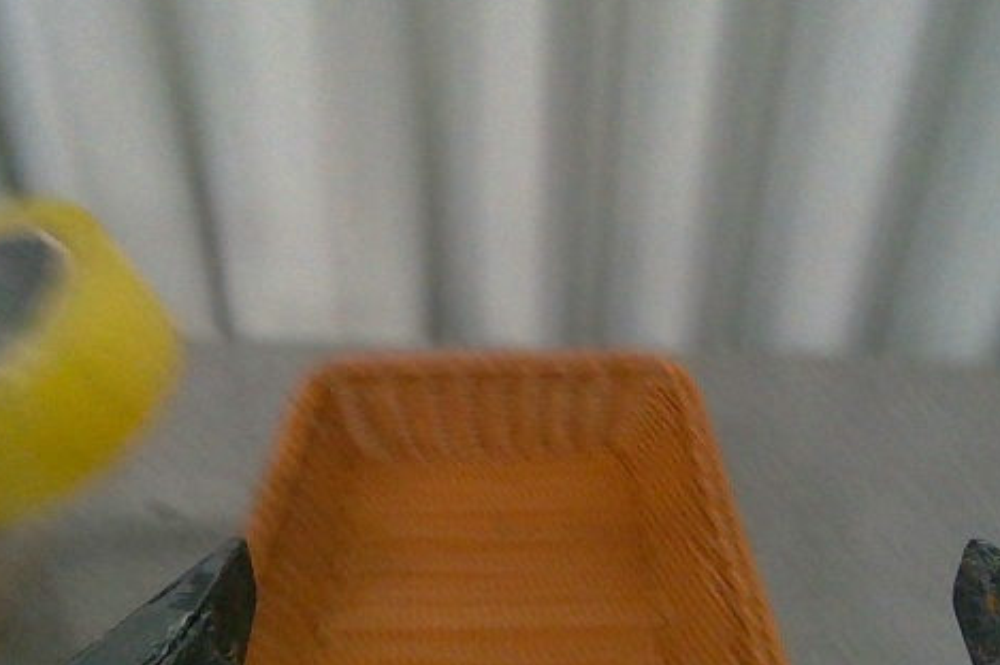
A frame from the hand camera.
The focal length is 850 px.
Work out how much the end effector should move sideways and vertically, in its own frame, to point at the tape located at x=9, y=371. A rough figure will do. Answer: left by 6 inches; down by 2 inches
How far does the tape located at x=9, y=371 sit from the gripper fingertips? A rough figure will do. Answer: 9 inches
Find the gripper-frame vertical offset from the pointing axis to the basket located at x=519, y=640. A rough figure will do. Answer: down by 9 inches
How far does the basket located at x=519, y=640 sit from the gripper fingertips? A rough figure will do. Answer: 12 inches
